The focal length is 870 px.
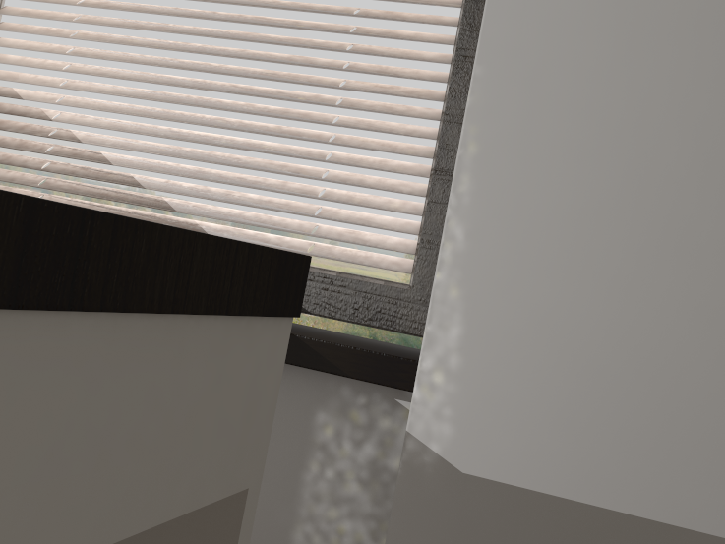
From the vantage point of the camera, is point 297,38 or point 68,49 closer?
point 297,38

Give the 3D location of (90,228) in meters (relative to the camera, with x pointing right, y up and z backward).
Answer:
(-0.14, 0.02, -0.45)

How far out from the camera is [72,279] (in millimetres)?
448

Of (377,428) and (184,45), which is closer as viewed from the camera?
(377,428)

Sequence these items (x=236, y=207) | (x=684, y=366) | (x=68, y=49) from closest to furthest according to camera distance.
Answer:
(x=684, y=366) → (x=68, y=49) → (x=236, y=207)

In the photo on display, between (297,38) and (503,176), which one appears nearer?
(503,176)

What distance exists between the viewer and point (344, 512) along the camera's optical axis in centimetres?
138

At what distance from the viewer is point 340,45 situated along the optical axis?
164 centimetres

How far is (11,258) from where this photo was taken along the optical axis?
0.40 m

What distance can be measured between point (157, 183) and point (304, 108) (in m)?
9.91

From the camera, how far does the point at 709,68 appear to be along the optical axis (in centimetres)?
114

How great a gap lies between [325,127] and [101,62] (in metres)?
3.00

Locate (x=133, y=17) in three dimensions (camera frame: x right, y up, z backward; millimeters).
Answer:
(-2675, 2977, -10171)

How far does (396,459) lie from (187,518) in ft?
2.15

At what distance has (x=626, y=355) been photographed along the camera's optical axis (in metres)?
1.15

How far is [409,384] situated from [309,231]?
1.44 feet

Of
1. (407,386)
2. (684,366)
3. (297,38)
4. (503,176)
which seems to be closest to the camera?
(684,366)

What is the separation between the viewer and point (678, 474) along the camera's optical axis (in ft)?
3.69

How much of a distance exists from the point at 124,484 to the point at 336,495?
875 mm

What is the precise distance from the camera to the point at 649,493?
113 centimetres

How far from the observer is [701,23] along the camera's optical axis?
115cm

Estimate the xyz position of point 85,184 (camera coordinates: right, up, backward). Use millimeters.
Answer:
(-568, 180, -1803)

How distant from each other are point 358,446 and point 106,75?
3.08ft
